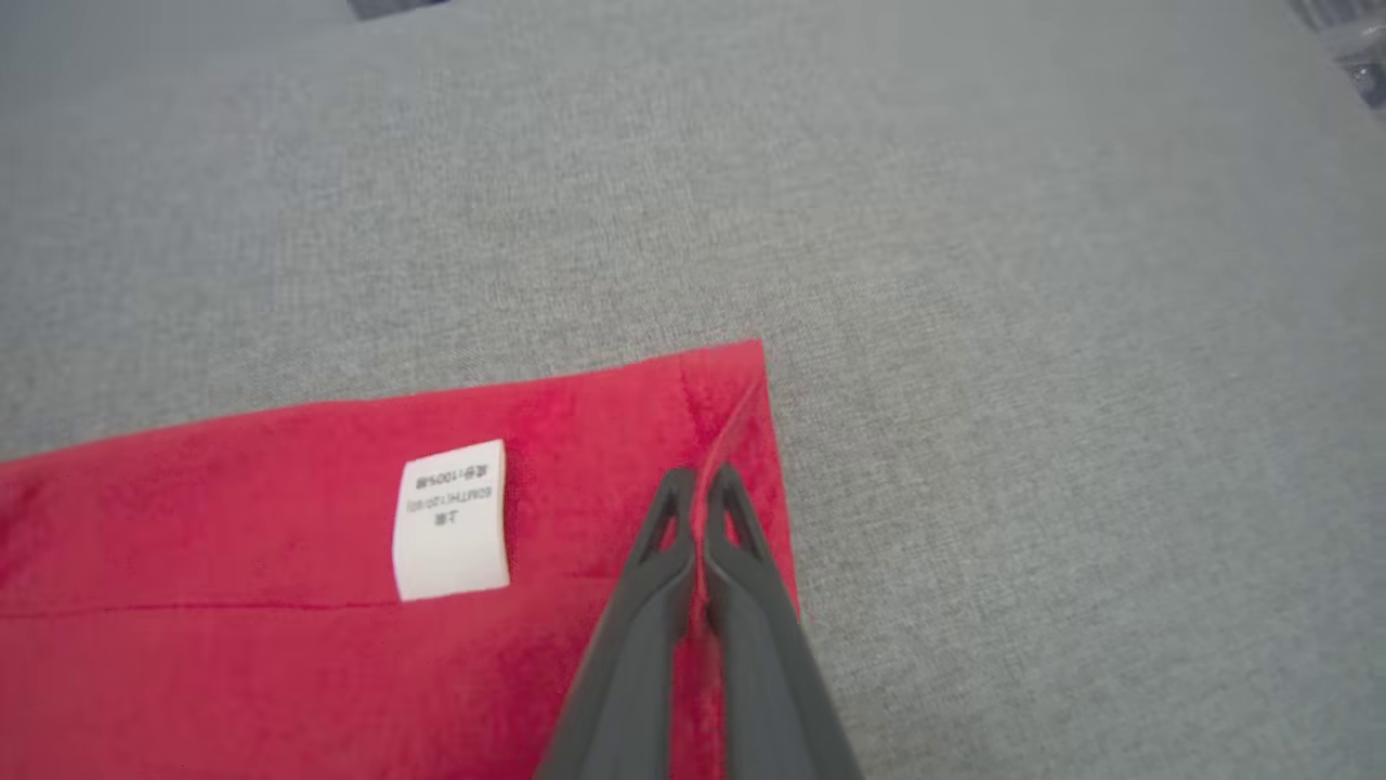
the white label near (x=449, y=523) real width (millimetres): 22
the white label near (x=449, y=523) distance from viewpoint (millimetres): 107
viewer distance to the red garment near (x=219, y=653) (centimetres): 10
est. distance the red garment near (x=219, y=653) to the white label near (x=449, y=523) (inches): 2
